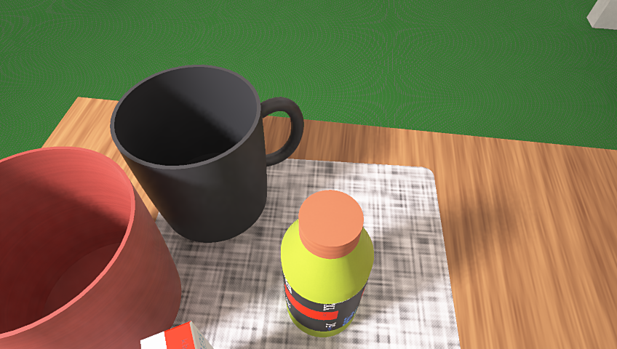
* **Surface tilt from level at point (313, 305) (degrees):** 90 degrees
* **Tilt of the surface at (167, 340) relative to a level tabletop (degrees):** 0 degrees
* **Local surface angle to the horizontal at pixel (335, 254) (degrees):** 89 degrees
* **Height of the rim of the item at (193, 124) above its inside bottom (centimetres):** 9.0 cm
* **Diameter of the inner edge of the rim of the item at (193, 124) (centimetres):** 8.8 cm
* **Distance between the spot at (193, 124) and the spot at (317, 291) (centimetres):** 18.2 cm
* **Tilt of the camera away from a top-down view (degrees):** 37 degrees
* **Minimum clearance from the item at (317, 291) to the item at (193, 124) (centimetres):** 5.1 cm
